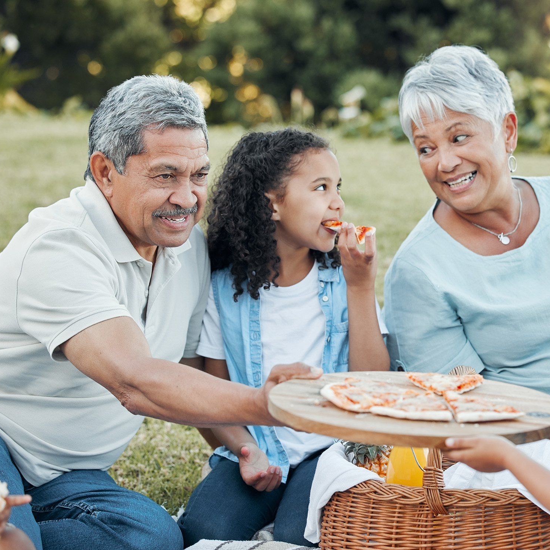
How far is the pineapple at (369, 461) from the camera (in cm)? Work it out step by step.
Edges: (341, 442), (390, 452)
True span ≈ 19.9 cm
Apparent span = sqrt((390 - 341)^2 + (452 - 442)^2) = 50 px
Focal length ≈ 810 px
Depth = focal length * true span / apparent span = 810 * 19.9 / 50 = 322.4 cm
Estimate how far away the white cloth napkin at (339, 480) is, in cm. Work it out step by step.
Edges: (305, 538), (374, 472)
True span ≈ 34.7 cm
Apparent span = sqrt((374 - 305)^2 + (538 - 472)^2) = 95 px
Depth = focal length * true span / apparent span = 810 * 34.7 / 95 = 295.9 cm
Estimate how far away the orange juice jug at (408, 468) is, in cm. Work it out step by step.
Edges: (388, 463), (427, 463)
True span ≈ 14.8 cm
Apparent span = 427 - 388 = 39 px
Depth = focal length * true span / apparent span = 810 * 14.8 / 39 = 307.4 cm
